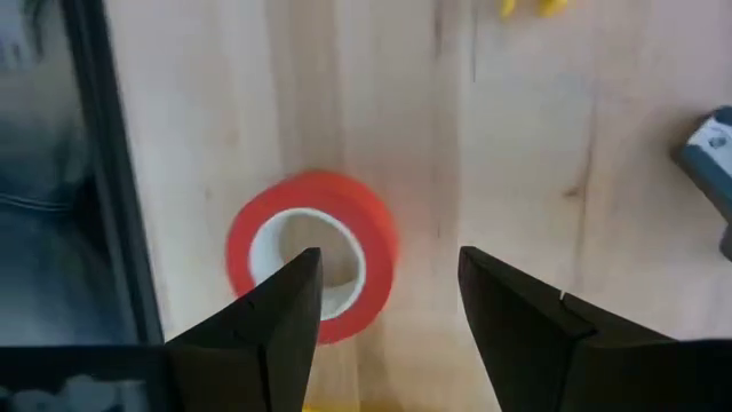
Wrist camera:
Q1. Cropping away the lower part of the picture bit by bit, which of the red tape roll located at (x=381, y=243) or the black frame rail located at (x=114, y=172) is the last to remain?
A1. the black frame rail

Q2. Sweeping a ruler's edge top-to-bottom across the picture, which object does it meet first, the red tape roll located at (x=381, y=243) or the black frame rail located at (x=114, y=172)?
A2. the black frame rail

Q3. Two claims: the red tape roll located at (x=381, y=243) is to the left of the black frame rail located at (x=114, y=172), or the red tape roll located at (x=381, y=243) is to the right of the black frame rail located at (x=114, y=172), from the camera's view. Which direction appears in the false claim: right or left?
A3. left

